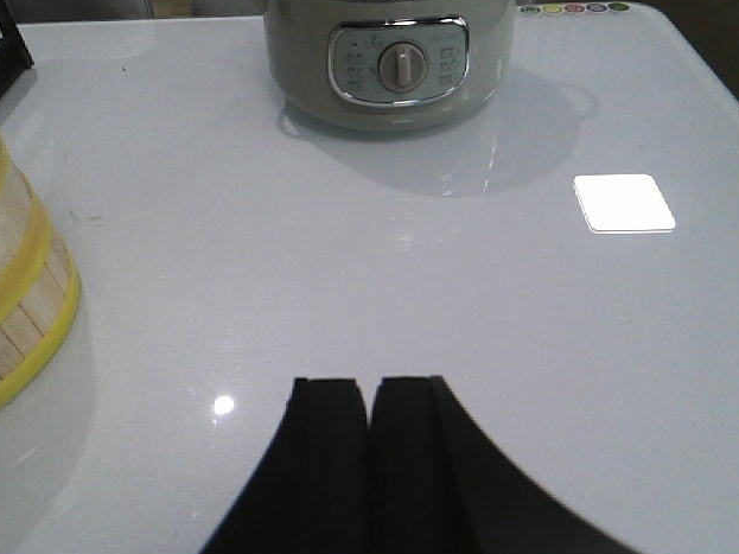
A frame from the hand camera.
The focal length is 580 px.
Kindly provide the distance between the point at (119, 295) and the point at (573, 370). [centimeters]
That's roughly 32.7cm.
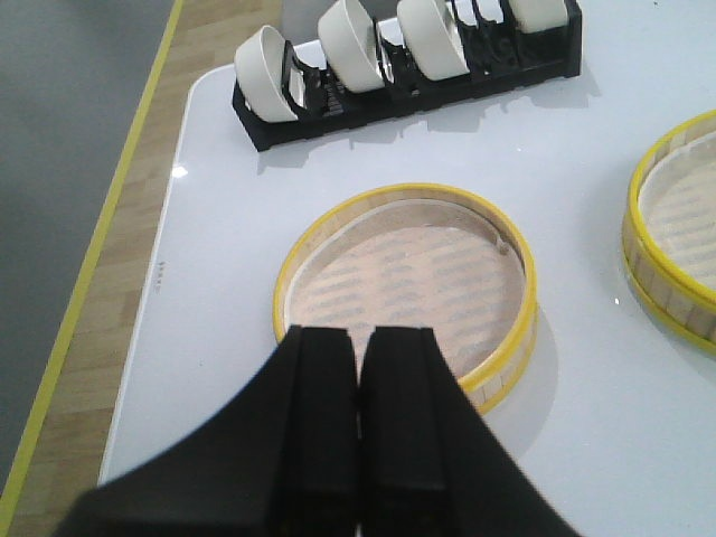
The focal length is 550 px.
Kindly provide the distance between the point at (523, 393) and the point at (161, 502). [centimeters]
That's roughly 41.6cm.
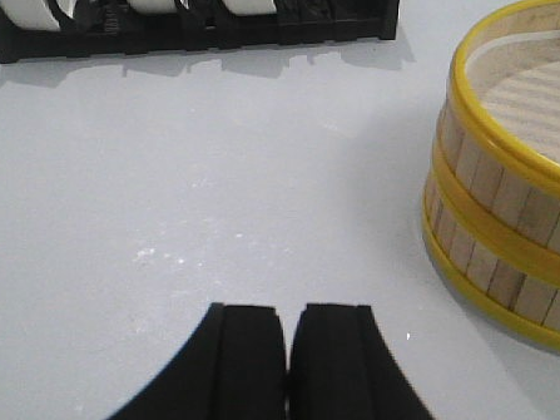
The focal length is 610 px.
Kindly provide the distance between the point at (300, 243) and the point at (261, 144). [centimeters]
That's roughly 11.8cm.
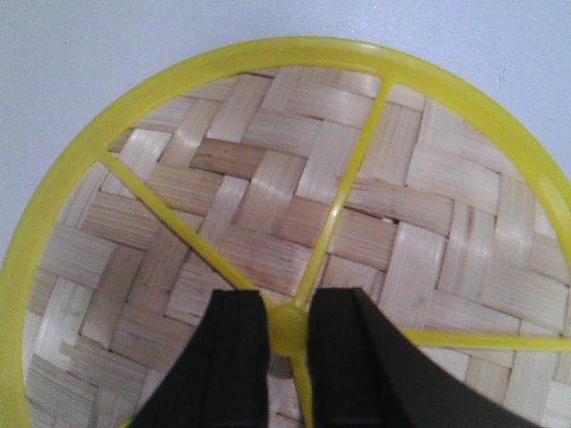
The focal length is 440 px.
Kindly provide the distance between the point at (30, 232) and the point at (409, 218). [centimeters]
That's roughly 13.4cm.
